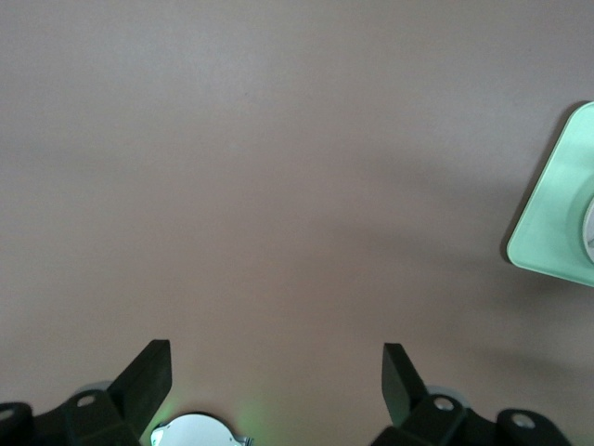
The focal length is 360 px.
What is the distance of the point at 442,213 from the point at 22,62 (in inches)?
26.05

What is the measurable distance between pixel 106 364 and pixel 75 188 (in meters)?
0.333

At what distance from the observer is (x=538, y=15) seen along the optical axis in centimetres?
48.6

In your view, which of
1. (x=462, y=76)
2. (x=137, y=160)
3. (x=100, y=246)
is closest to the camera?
(x=462, y=76)

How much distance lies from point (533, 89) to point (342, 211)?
0.324 meters

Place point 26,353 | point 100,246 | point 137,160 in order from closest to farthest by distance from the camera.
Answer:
point 137,160 < point 100,246 < point 26,353

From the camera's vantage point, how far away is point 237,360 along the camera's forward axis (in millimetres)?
655

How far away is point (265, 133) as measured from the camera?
538 mm

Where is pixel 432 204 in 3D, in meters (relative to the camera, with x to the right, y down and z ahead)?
(0.209, -0.035, 0.565)

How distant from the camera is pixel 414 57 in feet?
1.650

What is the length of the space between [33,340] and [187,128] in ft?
1.611

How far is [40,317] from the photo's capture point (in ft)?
2.094

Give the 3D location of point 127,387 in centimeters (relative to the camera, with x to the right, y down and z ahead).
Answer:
(-5.6, 5.2, 11.6)

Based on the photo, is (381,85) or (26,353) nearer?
(381,85)

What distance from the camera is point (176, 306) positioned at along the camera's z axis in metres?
0.625

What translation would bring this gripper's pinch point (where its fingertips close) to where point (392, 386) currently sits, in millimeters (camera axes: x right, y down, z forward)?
(45, -2, -30)

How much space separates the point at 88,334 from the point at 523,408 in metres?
0.818

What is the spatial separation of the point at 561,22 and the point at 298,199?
437mm

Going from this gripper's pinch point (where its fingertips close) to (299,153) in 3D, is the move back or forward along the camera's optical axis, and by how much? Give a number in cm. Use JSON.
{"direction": "forward", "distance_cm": 38.1}

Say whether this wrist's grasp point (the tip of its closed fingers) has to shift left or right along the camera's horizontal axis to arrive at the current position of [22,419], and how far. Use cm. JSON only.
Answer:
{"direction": "left", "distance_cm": 6.7}

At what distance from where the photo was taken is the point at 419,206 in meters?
0.566

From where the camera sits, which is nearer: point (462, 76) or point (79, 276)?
point (462, 76)

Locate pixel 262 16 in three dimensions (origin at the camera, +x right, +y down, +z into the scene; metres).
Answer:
(-0.052, -0.290, 0.492)

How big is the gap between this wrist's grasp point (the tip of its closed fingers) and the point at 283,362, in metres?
0.524

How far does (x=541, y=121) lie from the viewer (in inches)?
20.68

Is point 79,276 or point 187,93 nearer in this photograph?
point 187,93

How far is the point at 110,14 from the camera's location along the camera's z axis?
0.493m
